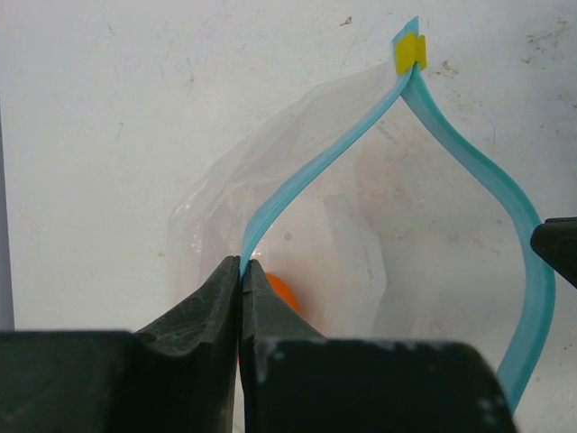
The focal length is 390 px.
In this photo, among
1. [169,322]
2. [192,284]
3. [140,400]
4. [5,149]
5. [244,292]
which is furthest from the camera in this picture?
[5,149]

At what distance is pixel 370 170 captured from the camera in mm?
337

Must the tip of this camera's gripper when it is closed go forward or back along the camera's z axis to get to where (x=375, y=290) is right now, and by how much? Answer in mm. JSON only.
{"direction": "forward", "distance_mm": 180}

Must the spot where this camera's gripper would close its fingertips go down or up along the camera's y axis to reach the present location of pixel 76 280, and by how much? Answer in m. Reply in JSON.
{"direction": "down", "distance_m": 0.055}

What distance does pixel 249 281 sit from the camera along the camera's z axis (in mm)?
116

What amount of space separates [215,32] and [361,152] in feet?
0.650

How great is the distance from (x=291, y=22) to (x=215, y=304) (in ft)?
1.123

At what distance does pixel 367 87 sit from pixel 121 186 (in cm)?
27.3

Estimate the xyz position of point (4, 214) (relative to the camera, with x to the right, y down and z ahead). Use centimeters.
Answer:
(-37.1, -0.3, 47.8)

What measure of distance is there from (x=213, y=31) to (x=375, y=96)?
0.182m

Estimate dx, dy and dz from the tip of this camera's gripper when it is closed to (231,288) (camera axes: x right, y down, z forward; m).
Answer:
(0.001, 0.002, -0.038)

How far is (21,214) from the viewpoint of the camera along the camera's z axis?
459 millimetres

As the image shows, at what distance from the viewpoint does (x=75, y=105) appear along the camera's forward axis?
0.444m

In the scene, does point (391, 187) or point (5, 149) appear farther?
point (5, 149)

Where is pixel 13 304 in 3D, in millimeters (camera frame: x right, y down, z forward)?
(-349, 111, 462)

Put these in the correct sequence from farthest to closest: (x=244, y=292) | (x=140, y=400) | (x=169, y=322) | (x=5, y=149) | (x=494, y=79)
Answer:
(x=5, y=149) > (x=494, y=79) > (x=244, y=292) > (x=169, y=322) > (x=140, y=400)

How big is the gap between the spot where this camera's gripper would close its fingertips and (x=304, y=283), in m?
0.205

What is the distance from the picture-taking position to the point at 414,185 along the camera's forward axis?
0.325 metres

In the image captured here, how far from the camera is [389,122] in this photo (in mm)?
336

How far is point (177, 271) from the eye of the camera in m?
0.387

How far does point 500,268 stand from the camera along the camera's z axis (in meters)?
0.303

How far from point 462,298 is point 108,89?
41.5 cm

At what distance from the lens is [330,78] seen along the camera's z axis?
1.161 ft

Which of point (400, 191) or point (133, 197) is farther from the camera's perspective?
point (133, 197)

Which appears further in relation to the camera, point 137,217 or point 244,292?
point 137,217

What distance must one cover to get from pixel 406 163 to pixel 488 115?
69 mm

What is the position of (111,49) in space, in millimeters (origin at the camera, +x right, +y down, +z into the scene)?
(-204, -193, 433)
